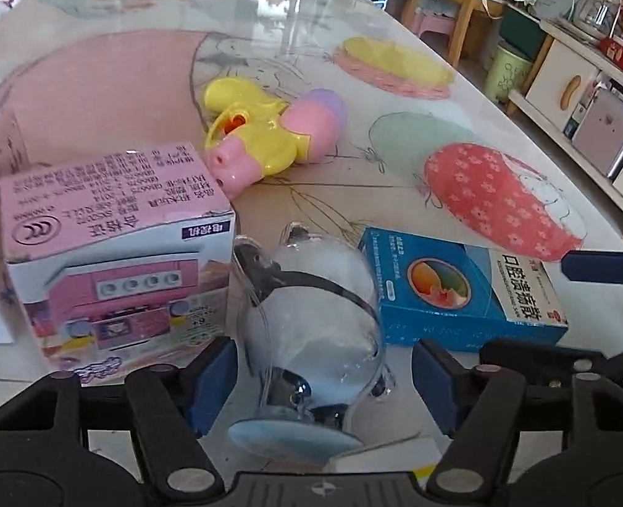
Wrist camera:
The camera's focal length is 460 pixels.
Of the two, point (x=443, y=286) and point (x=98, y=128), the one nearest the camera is point (x=443, y=286).
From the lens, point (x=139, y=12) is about 483 millimetres away.
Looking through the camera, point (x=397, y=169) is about 334 millimetres away.
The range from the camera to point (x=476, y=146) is 404 millimetres.
